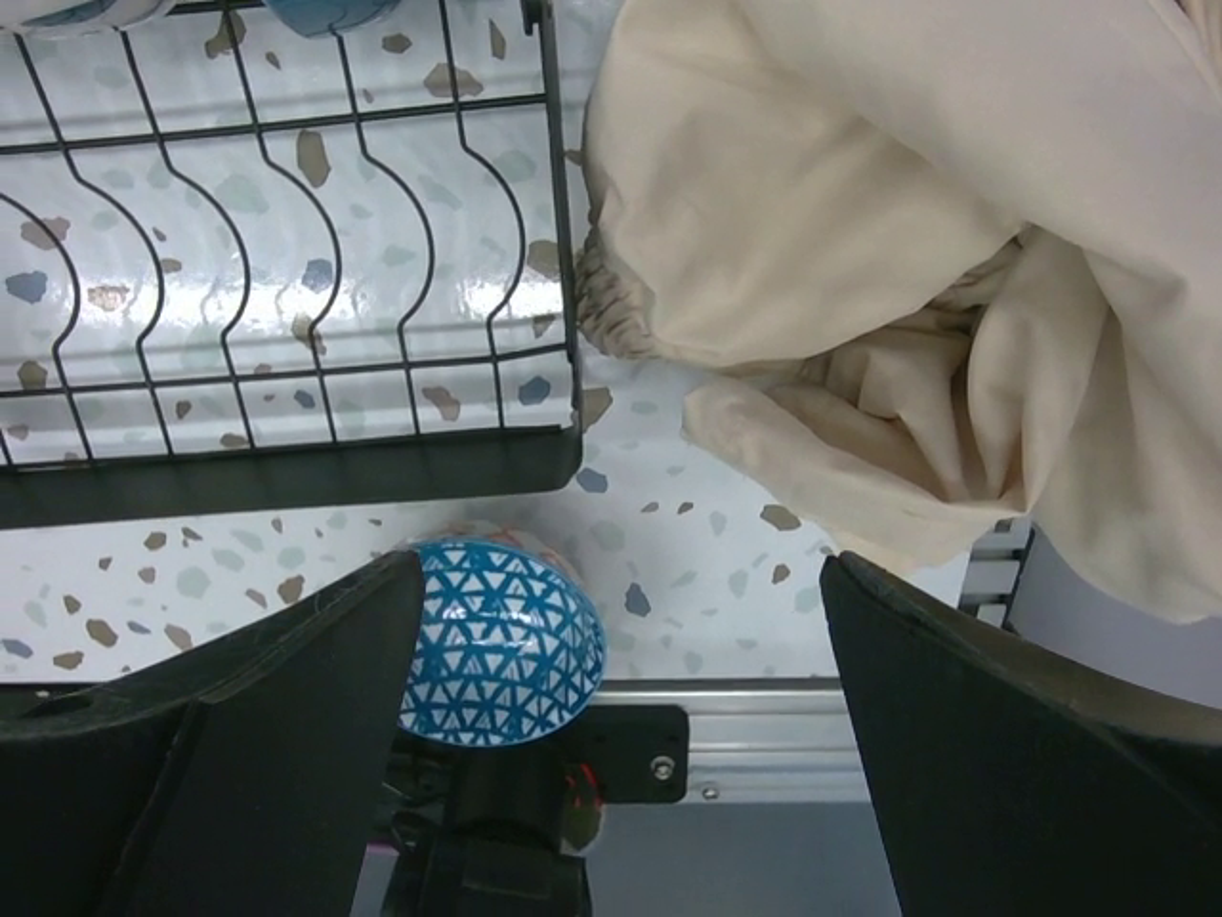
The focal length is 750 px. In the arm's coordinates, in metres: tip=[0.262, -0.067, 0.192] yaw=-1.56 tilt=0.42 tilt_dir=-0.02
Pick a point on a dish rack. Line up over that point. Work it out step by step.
Dish rack: at (287, 253)
Going straight down, the gripper lands at: (617, 342)
Gap right in the image ≈ -0.133 m
Gap up in the image ≈ 0.027 m
Image right, in the arm's axes = (cos(yaw), sin(yaw)) = (cos(-1.56), sin(-1.56)) = (0.011, -1.000)
Image up, in the arm's axes = (-sin(yaw), cos(yaw)) = (1.000, 0.011)
Move = gap right · image right + gap up · image up = -0.133 · (0.011, -1.000) + 0.027 · (1.000, 0.011) = (0.026, 0.133) m
Target = tip + move = (0.262, -0.067) + (0.026, 0.133) = (0.288, 0.066) m
Distance to move = √(0.026² + 0.133²) = 0.136 m
Already lined up (within 0.02 m)? 0.136 ≥ 0.02, so no
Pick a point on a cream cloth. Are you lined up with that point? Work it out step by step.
Cream cloth: at (816, 172)
Going straight down, the gripper lands at: (617, 342)
Gap right in the image ≈ 0.062 m
Gap up in the image ≈ 0.062 m
Image right, in the arm's axes = (cos(yaw), sin(yaw)) = (cos(-1.56), sin(-1.56)) = (0.011, -1.000)
Image up, in the arm's axes = (-sin(yaw), cos(yaw)) = (1.000, 0.011)
Move = gap right · image right + gap up · image up = 0.062 · (0.011, -1.000) + 0.062 · (1.000, 0.011) = (0.063, -0.061) m
Target = tip + move = (0.262, -0.067) + (0.063, -0.061) = (0.325, -0.128) m
Distance to move = √(0.063² + (-0.061)²) = 0.088 m
Lined up (within 0.02 m)? 0.088 ≥ 0.02, so no
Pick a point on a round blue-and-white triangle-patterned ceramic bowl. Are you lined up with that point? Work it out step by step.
Round blue-and-white triangle-patterned ceramic bowl: at (510, 648)
Going straight down, the gripper lands at: (617, 342)
Gap right in the image ≈ -0.056 m
Gap up in the image ≈ -0.166 m
Image right, in the arm's axes = (cos(yaw), sin(yaw)) = (cos(-1.56), sin(-1.56)) = (0.011, -1.000)
Image up, in the arm's axes = (-sin(yaw), cos(yaw)) = (1.000, 0.011)
Move = gap right · image right + gap up · image up = -0.056 · (0.011, -1.000) + (-0.166) · (1.000, 0.011) = (-0.167, 0.054) m
Target = tip + move = (0.262, -0.067) + (-0.167, 0.054) = (0.095, -0.013) m
Distance to move = √((-0.167)² + 0.054²) = 0.176 m
Lined up (within 0.02 m)? 0.176 ≥ 0.02, so no
